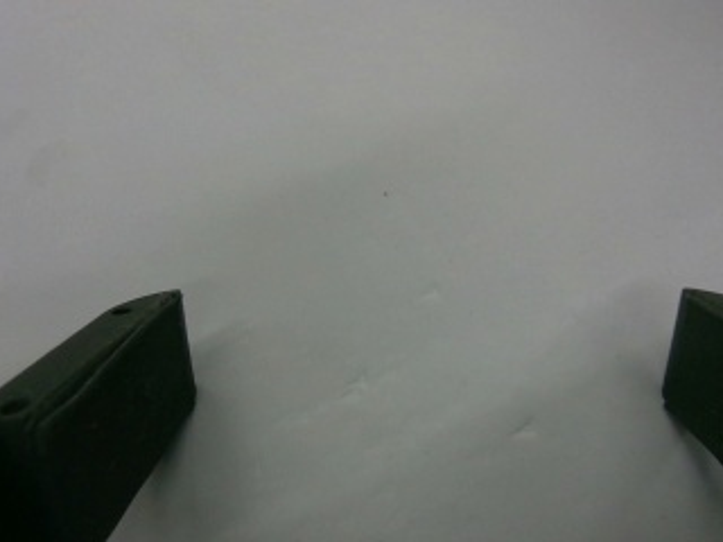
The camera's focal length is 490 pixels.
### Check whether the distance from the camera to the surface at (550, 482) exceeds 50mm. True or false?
True.

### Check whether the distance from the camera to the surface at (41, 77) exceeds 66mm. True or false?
True.

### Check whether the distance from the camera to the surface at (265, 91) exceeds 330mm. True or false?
False.

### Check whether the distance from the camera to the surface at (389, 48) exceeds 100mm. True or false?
True.

